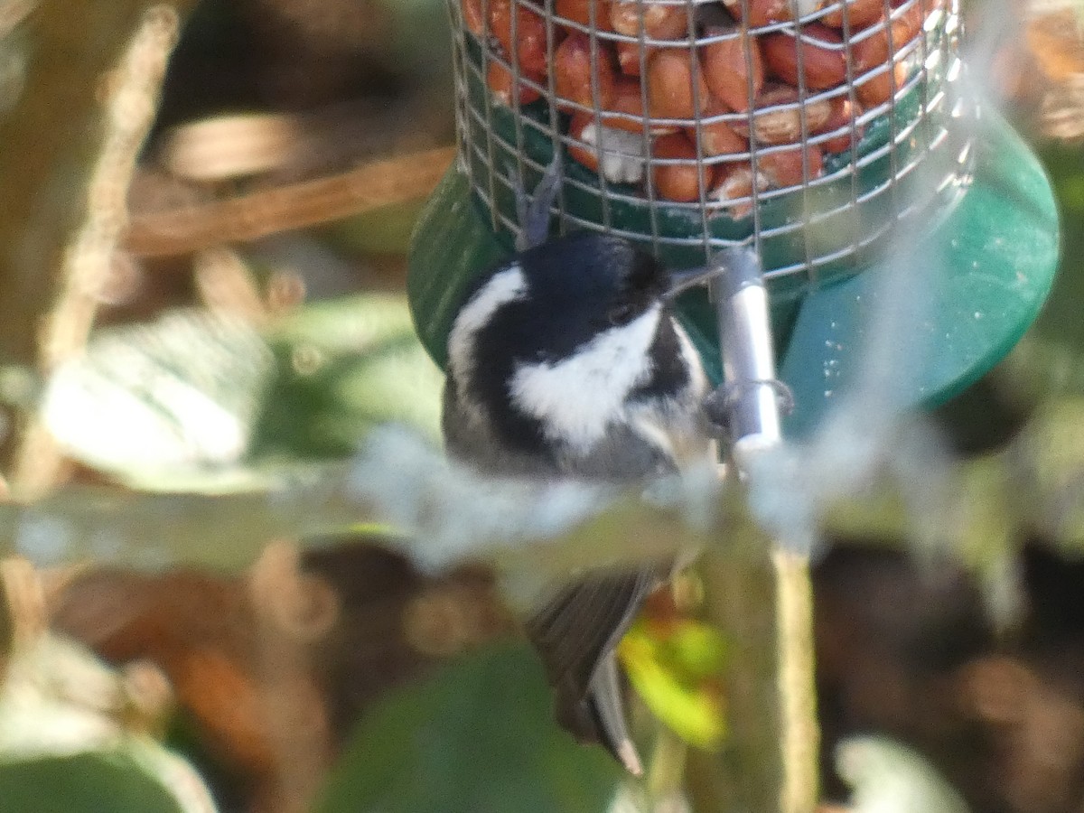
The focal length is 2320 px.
farther item, the blurred green leaf @ <243, 395> vs the red-brown peanut @ <812, 54>: blurred green leaf
camera-to-green plastic feeder lid @ <830, 310> distance (centimeters): 37.8
measured depth of the coal tit @ <578, 415> (centimeters): 38.8
